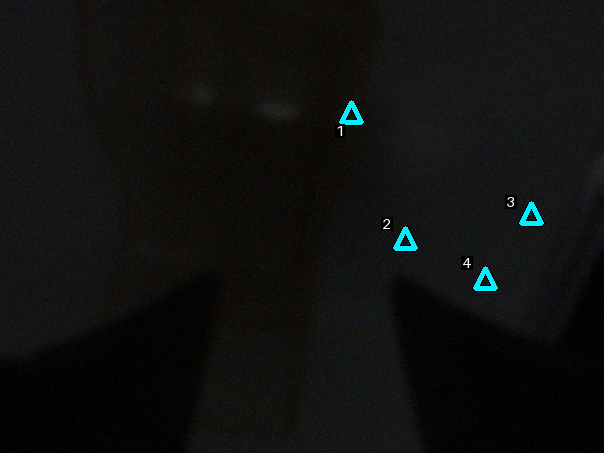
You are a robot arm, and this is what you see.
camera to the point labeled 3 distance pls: ~0.182 m
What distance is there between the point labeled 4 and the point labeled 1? ~0.113 m
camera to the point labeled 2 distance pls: ~0.188 m
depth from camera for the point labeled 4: ~0.196 m
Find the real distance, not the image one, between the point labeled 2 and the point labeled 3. ~0.063 m
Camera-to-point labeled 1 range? ~0.160 m
